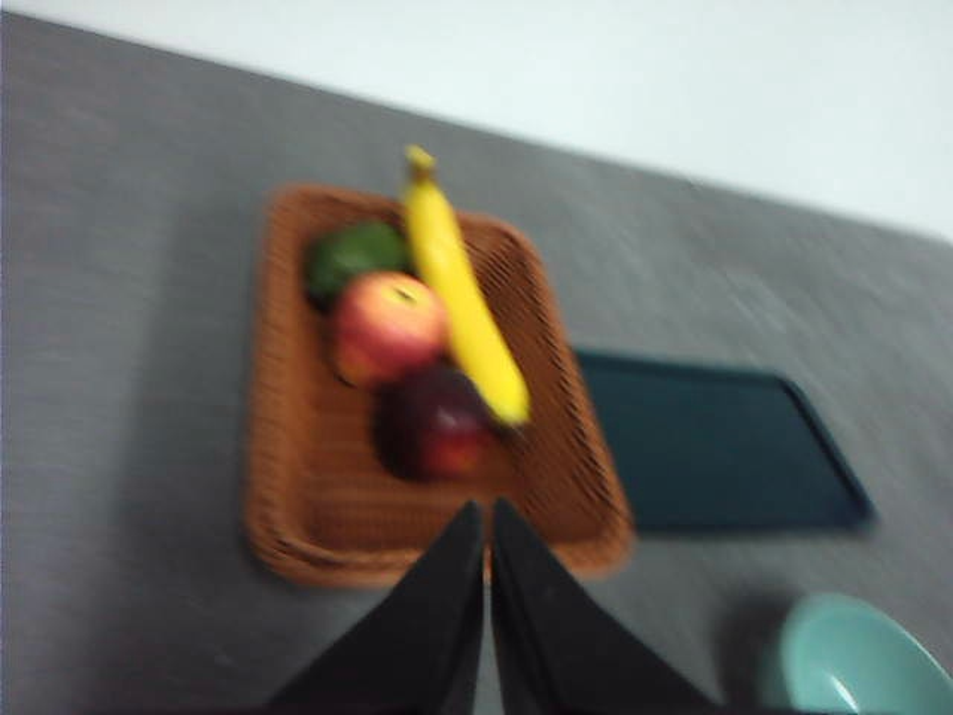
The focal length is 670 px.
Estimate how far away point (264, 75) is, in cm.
67.6
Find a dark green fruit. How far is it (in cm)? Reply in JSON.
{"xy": [350, 258], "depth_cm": 43.4}
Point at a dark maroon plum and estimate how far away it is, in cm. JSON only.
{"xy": [437, 423], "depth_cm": 35.7}
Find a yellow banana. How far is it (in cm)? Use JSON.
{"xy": [460, 294], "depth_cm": 45.3}
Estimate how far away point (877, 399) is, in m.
0.67
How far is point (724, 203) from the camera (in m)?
0.87
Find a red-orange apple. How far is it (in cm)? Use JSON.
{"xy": [386, 326], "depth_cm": 38.5}
